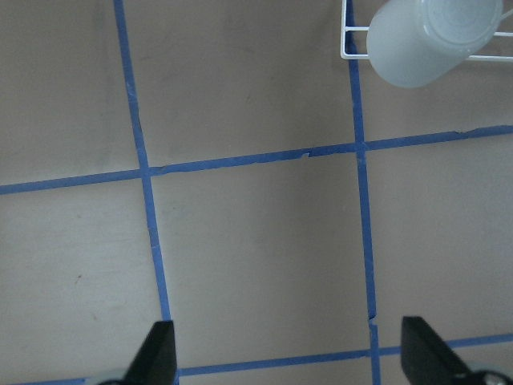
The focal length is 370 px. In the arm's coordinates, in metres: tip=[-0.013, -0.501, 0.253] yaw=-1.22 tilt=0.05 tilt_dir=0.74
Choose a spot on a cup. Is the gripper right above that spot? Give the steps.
Cup: at (425, 40)
Where the gripper would land: (273, 227)
Offset right in the picture ~ 0.099 m
Offset up in the picture ~ 0.149 m
Picture right, in the arm's axes = (cos(yaw), sin(yaw)) = (cos(-1.22), sin(-1.22)) = (0.344, -0.939)
Picture up, in the arm's axes = (-sin(yaw), cos(yaw)) = (0.939, 0.344)
Move = offset right * picture right + offset up * picture up = 0.099 * (0.344, -0.939) + 0.149 * (0.939, 0.344) = (0.174, -0.042) m
Target = tip + move = (-0.013, -0.501) + (0.174, -0.042) = (0.161, -0.543) m
Distance to move = sqrt(0.174**2 + (-0.042)**2) = 0.179 m
Lined up (within 0.02 m)? 0.179 >= 0.02, so no
